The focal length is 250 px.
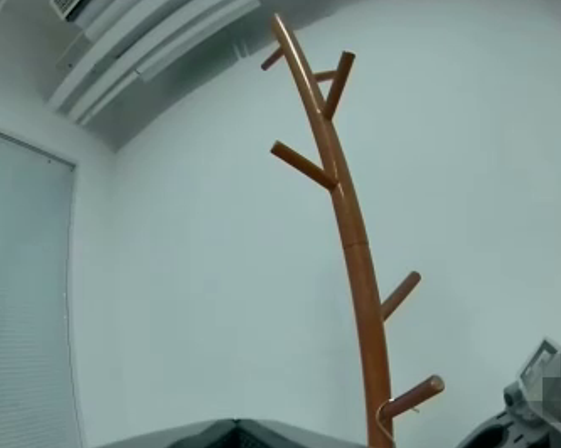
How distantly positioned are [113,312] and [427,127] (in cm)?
155.9

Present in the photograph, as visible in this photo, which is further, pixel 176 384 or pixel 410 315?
pixel 176 384

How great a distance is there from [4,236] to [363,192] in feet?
4.558

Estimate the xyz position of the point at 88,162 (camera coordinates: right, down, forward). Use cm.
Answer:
(-108.8, -42.8, 127.4)

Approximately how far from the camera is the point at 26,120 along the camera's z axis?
952 mm

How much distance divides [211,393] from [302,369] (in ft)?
1.219

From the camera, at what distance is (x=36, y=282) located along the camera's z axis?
75.4cm

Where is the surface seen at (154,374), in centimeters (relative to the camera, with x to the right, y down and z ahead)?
(-54.1, 63.7, 87.2)

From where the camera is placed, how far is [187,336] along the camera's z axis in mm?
890

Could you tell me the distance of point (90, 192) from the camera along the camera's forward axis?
1212 mm

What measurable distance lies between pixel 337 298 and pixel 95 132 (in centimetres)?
170.9

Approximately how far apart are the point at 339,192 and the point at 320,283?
0.573 metres

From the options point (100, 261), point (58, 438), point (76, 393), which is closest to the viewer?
point (58, 438)

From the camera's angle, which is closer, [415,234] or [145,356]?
[415,234]

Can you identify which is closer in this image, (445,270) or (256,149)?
(445,270)

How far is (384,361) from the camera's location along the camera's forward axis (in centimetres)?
23.2

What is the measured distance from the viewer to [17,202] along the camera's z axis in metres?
0.801

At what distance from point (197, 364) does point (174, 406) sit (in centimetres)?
23.4

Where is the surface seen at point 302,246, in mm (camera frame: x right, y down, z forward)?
(75, 75, 877)

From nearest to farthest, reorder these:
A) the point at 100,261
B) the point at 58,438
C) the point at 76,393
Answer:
the point at 58,438, the point at 76,393, the point at 100,261

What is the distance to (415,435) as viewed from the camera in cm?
54.2

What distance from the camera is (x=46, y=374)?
1.995ft

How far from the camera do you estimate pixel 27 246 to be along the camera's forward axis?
0.779 metres
